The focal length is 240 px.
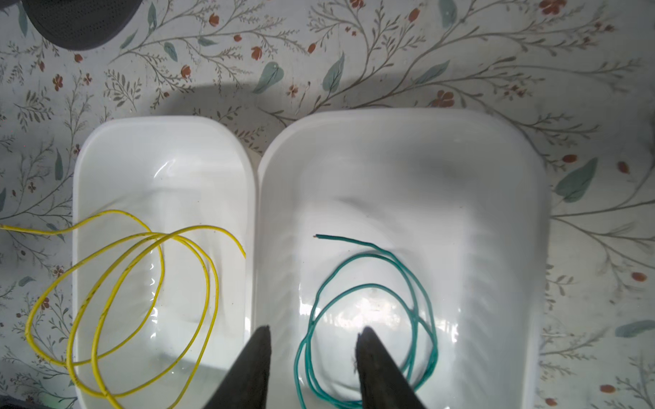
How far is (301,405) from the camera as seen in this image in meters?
0.223

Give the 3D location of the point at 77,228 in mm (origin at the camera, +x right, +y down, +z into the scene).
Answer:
(-208, 19, 190)

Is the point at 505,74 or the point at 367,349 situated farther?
the point at 505,74

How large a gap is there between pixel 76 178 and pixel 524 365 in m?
0.336

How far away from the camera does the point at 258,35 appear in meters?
0.218

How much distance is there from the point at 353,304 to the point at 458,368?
0.308ft

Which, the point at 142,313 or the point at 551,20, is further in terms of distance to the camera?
the point at 142,313

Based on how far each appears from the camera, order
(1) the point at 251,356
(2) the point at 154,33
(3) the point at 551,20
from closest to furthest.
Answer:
(1) the point at 251,356 < (3) the point at 551,20 < (2) the point at 154,33

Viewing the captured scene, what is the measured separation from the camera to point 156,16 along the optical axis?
0.237m

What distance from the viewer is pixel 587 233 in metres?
0.182

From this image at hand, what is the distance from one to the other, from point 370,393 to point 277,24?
25.6 cm

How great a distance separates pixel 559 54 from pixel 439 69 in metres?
0.078

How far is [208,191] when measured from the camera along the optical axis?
23.4 cm

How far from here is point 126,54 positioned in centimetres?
24.5

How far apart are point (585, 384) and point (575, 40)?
9.06 inches

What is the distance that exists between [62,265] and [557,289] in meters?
0.495

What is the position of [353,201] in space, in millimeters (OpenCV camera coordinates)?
(21, -2, 210)

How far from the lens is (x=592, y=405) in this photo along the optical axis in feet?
0.611

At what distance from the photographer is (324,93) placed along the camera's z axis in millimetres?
210

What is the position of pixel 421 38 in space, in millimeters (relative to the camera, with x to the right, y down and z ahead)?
(74, -123, 195)

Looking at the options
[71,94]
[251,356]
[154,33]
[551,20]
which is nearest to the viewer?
[251,356]

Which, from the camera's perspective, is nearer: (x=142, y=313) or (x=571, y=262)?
(x=571, y=262)

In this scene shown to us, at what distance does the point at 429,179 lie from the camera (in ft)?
0.650
